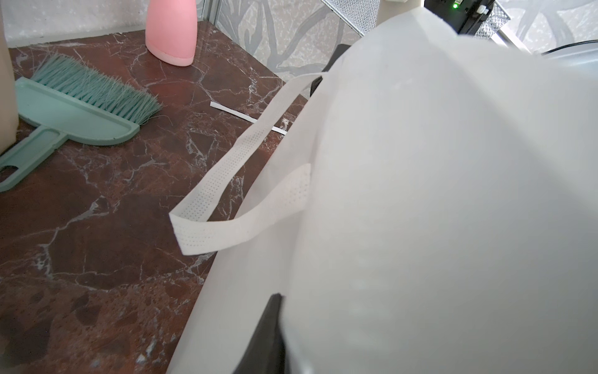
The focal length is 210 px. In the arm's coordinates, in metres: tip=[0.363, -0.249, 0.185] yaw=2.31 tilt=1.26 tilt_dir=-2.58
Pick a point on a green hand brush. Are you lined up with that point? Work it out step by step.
Green hand brush: pixel (79, 105)
Where the gripper would land if lowered vertically: (215, 352)
Offset right in the picture ≈ -0.232 m
Offset up in the picture ≈ 0.222 m
Picture right, in the arm's axes = (cos(yaw), sin(yaw)) = (cos(2.31), sin(2.31)) = (-0.674, 0.739)
Picture up, in the arm's axes = (-sin(yaw), cos(yaw)) = (-0.739, -0.674)
Move = offset right * picture right + offset up * picture up = -0.232 * (-0.674, 0.739) + 0.222 * (-0.739, -0.674) = (-0.008, -0.321) m
Target = tip + move = (0.363, -0.249) + (-0.008, -0.321) = (0.355, -0.570) m
Length of the move = sqrt((-0.008)^2 + (-0.321)^2) = 0.321 m
Lined up (within 0.02 m)? 0.321 >= 0.02, so no
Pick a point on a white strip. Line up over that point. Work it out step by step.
White strip: pixel (215, 104)
Where the gripper would land if lowered vertically: (215, 352)
Offset right in the picture ≈ -0.098 m
Offset up in the picture ≈ 0.361 m
Picture right, in the arm's axes = (cos(yaw), sin(yaw)) = (cos(2.31), sin(2.31)) = (-0.674, 0.739)
Picture up, in the arm's axes = (-sin(yaw), cos(yaw)) = (-0.739, -0.674)
Move = offset right * picture right + offset up * picture up = -0.098 * (-0.674, 0.739) + 0.361 * (-0.739, -0.674) = (-0.201, -0.316) m
Target = tip + move = (0.363, -0.249) + (-0.201, -0.316) = (0.162, -0.565) m
Length of the move = sqrt((-0.201)^2 + (-0.316)^2) = 0.375 m
Lined up before moving (within 0.02 m)? 0.375 >= 0.02, so no
